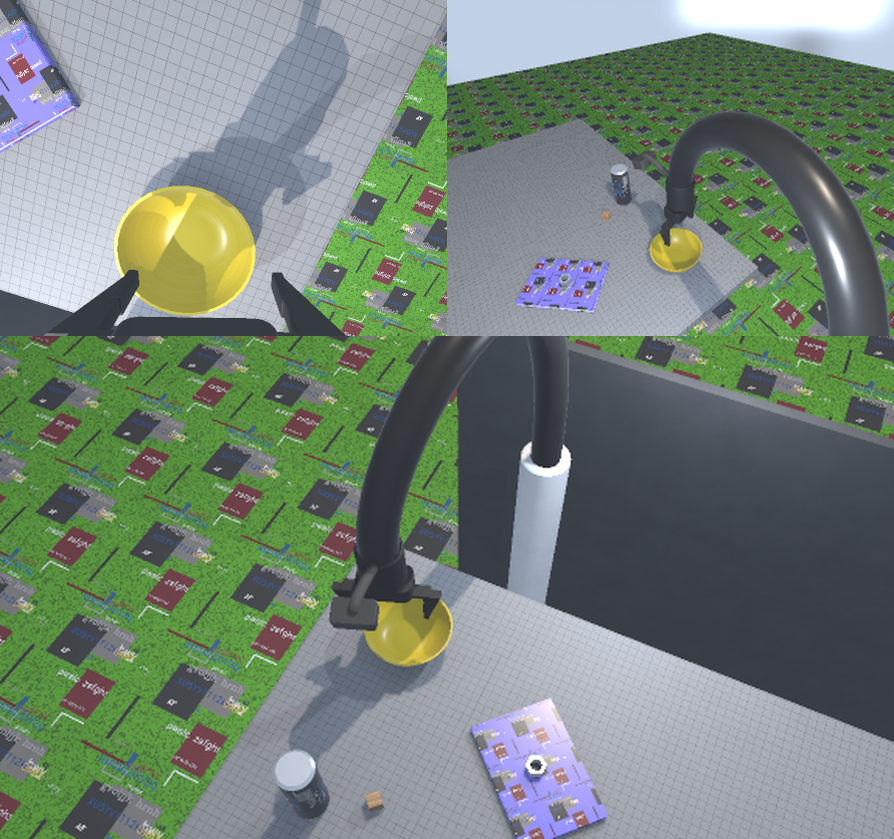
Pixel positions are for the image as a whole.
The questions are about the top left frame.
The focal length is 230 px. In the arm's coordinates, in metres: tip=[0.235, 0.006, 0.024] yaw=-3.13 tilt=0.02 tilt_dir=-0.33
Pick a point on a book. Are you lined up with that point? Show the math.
Book: pixel (2, 63)
Going straight down, the gripper lands at: (211, 236)
Gap right in the picture ≈ -0.197 m
Gap up in the picture ≈ 0.169 m
Picture right, in the arm's axes = (cos(yaw), sin(yaw)) = (cos(-3.13), sin(-3.13)) = (-1.000, -0.012)
Picture up, in the arm's axes = (-sin(yaw), cos(yaw)) = (0.012, -1.000)
Move = gap right × picture right + gap up × picture up = -0.197 × (-1.000, -0.012) + 0.169 × (0.012, -1.000) = (0.199, -0.167) m
Goal = tip + move = (0.235, 0.006) + (0.199, -0.167) = (0.434, -0.161) m
Length of the move = √(0.199² + (-0.167)²) = 0.260 m
Lined up (within 0.02 m)? 0.260 ≥ 0.02, so no
